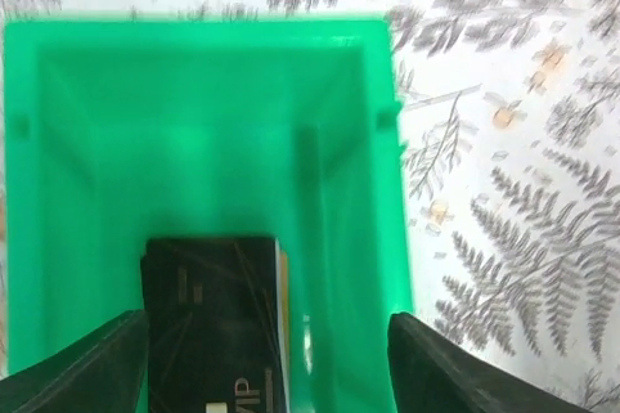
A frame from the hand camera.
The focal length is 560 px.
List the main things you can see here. Green bin, flat black item, two gripper fingers, leaf-patterned surface
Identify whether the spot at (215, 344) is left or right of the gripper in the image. left
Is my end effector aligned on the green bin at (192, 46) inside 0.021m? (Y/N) N
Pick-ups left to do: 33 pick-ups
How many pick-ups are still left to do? There are 33 pick-ups left to do.
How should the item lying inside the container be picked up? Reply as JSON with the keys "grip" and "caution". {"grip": "close gently on its two opposite side edges", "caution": "avoid bumping the container walls or bending the item"}
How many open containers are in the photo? There is one open container.
